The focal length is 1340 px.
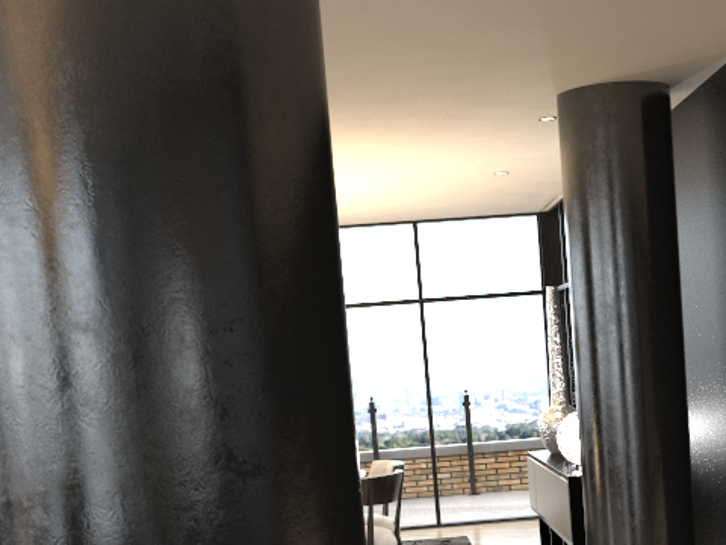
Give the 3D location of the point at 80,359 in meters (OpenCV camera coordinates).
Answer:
(-0.57, 0.18, 2.82)

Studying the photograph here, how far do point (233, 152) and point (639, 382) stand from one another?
3801mm

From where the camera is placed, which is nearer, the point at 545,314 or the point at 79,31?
the point at 79,31

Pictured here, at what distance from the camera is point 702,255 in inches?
263

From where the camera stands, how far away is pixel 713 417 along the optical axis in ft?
21.7

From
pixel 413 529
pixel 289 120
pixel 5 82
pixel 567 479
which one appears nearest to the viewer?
pixel 5 82

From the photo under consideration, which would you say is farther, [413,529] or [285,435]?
[413,529]

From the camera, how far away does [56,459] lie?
9.22 ft

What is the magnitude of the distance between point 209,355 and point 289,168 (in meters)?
0.46

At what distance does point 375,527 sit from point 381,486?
44cm

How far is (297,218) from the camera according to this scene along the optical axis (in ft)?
10.0

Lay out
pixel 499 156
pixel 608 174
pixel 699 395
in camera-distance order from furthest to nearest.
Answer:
pixel 499 156 → pixel 699 395 → pixel 608 174

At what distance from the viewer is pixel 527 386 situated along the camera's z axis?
11985 millimetres

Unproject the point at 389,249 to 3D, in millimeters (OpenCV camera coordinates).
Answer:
(241, -197, 12098)

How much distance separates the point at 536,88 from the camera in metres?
6.49

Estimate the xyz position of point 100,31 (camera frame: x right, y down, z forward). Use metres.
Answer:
(-0.52, -0.47, 2.88)

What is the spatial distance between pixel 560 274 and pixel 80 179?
9.18m

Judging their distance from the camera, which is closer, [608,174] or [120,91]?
[120,91]

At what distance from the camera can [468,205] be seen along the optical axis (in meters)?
11.1

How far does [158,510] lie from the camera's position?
2815mm

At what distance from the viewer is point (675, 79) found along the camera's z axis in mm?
6455

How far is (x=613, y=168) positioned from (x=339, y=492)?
12.2ft

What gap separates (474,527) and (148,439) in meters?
9.15
